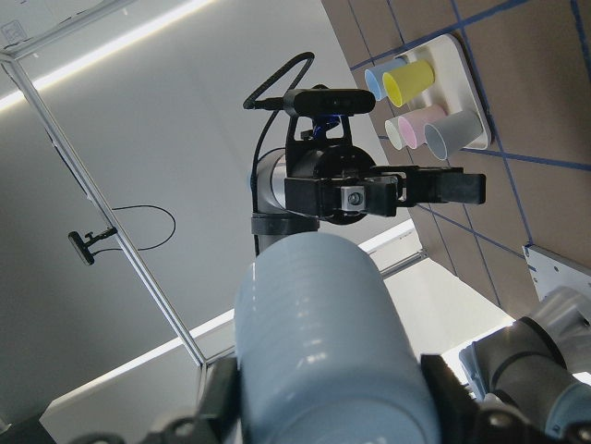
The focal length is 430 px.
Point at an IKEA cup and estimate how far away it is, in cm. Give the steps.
Location: (392, 131)
Edges: (390, 119), (399, 149)
Size in pixels = sqrt((399 - 390)**2 + (149 - 119)**2) = 31 px
True size ~ 7.7 cm
Depth = focal length * true size / size in pixels = 430 * 7.7 / 31 = 106.8 cm
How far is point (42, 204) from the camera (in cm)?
221.1
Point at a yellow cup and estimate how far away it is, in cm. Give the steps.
Location: (413, 78)
Edges: (387, 91), (433, 73)
Size in pixels = sqrt((433 - 387)**2 + (91 - 73)**2) = 49 px
True size ~ 9.7 cm
Depth = focal length * true size / size in pixels = 430 * 9.7 / 49 = 85.1 cm
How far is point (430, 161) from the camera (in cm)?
111.4
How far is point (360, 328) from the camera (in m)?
0.13
